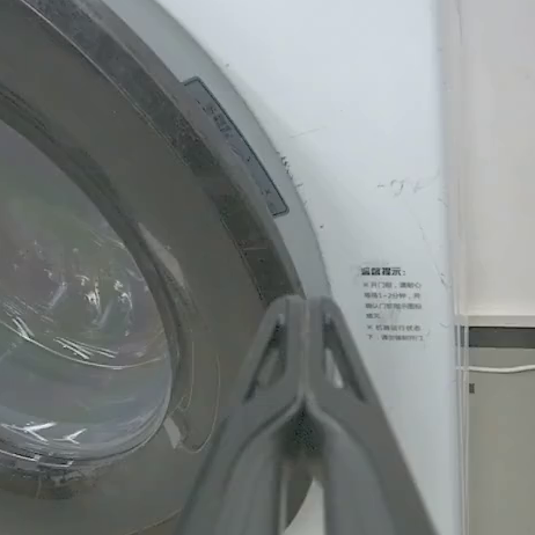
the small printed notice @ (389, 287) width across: 3.0 centimetres
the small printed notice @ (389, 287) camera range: 28.3 centimetres
